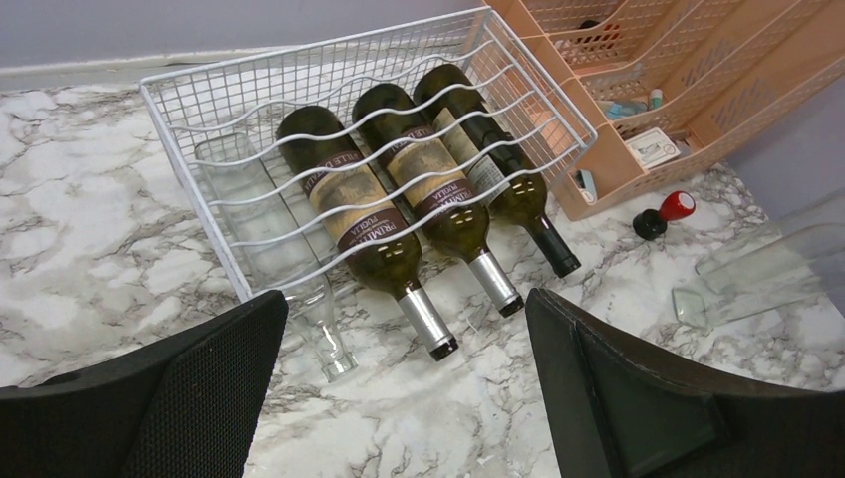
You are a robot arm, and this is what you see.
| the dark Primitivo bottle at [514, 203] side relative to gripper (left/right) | right |
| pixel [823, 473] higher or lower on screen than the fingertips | lower |
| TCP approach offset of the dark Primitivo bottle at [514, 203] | 268 millimetres |
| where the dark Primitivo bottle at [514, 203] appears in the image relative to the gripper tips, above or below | above |
